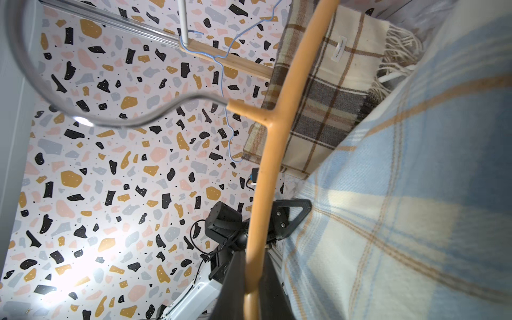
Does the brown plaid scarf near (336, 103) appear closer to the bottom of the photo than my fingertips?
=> no
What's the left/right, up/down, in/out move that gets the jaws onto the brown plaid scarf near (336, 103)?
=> 20.3 centimetres to the right, then 0.4 centimetres up, then 38.8 centimetres forward
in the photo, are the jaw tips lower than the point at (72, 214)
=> yes
